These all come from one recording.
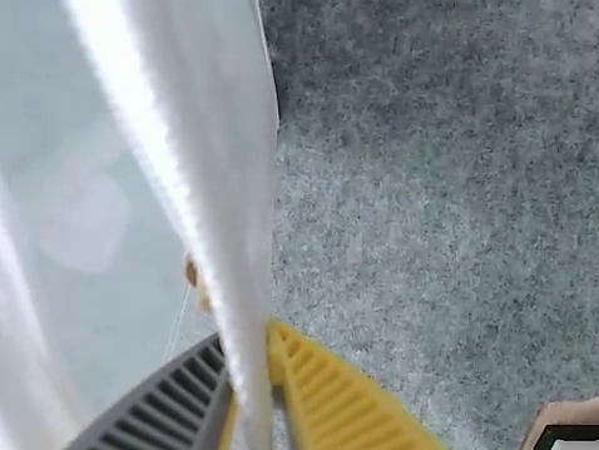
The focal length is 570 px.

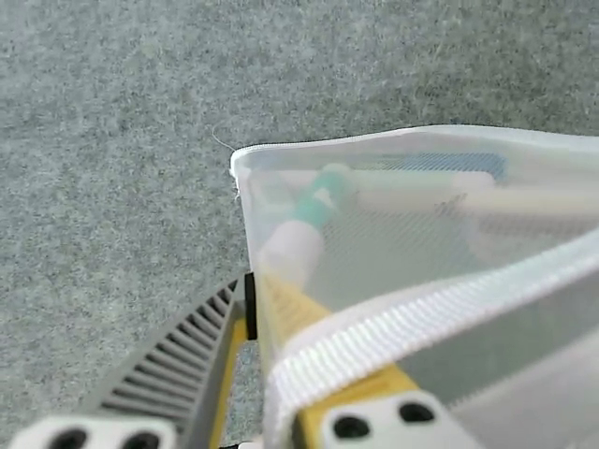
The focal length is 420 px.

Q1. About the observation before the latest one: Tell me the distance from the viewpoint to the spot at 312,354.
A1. 8.7 cm

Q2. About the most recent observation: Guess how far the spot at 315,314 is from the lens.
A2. 9.8 cm

